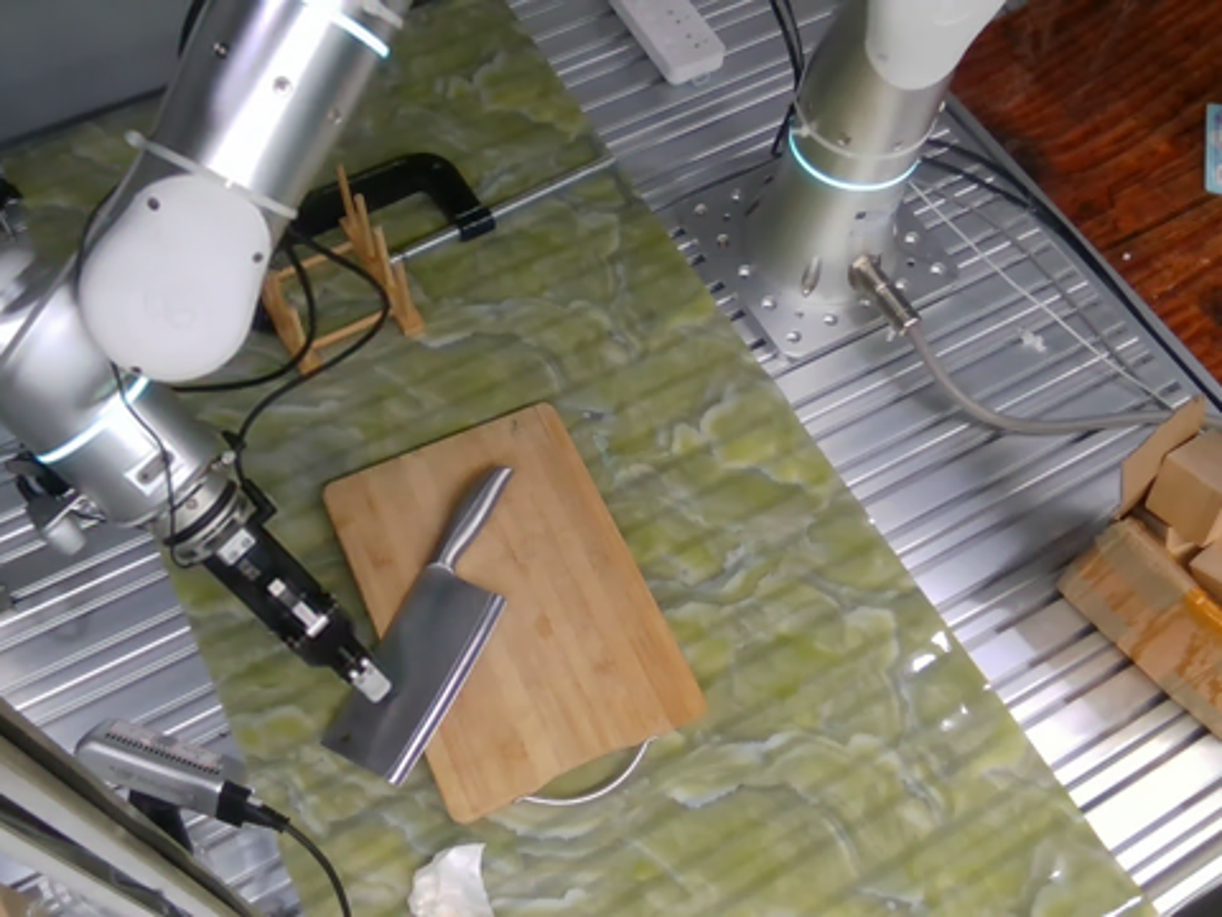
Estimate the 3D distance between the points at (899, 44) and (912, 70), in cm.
3.8
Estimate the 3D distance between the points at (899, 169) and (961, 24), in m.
0.176
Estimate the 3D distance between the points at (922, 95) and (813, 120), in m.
0.099
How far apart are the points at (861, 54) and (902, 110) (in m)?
0.070
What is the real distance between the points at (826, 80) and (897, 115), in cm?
6.8
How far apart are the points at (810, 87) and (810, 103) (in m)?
0.013
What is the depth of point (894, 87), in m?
0.971
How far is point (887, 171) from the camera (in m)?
1.066
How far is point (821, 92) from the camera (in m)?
1.018
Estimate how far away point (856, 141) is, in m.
1.030
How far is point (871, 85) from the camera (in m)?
0.973
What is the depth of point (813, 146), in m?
1.064
